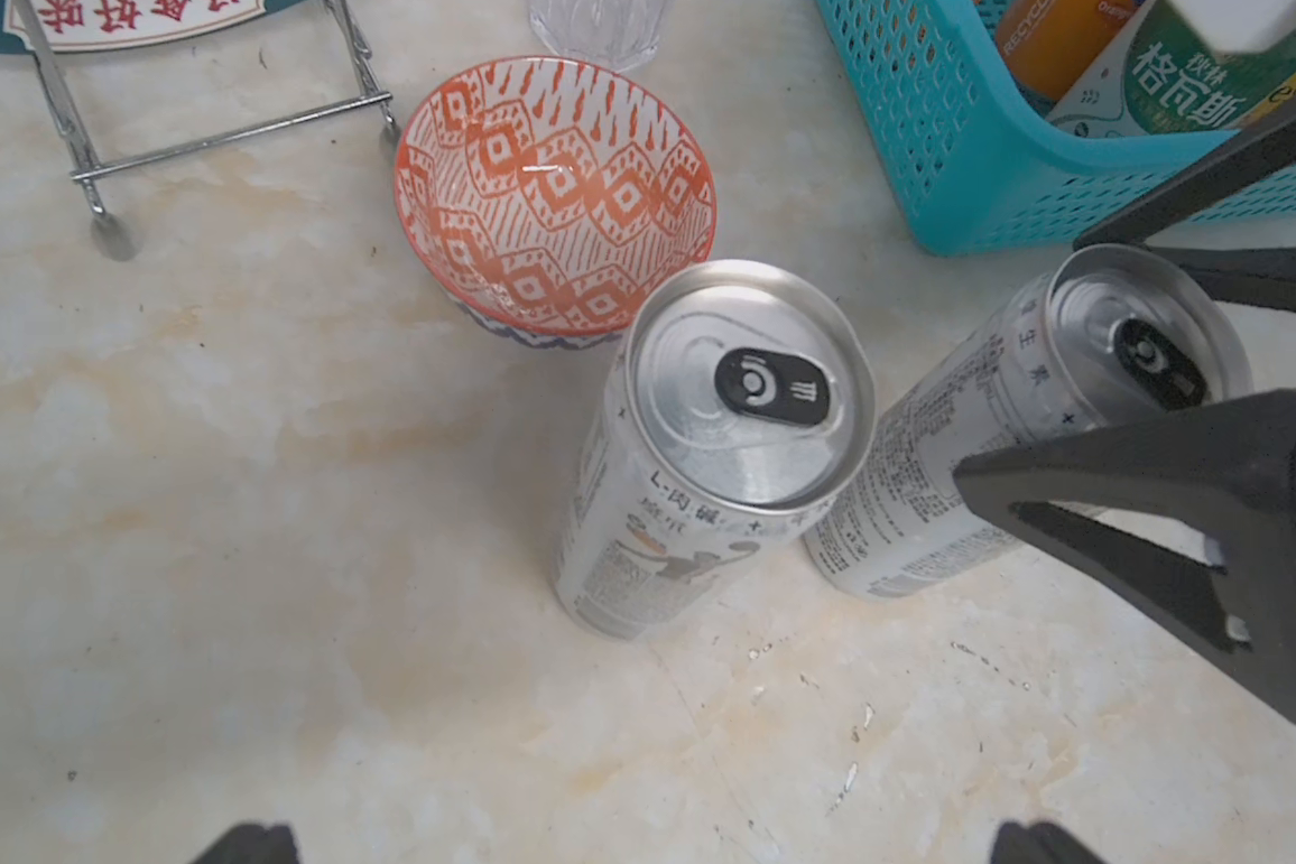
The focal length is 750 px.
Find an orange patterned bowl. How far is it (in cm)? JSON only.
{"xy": [555, 188], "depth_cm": 31.6}
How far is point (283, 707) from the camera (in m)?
0.238
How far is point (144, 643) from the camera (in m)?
0.238
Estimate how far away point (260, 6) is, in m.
0.290
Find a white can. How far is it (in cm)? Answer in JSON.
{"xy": [1108, 342], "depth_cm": 17.6}
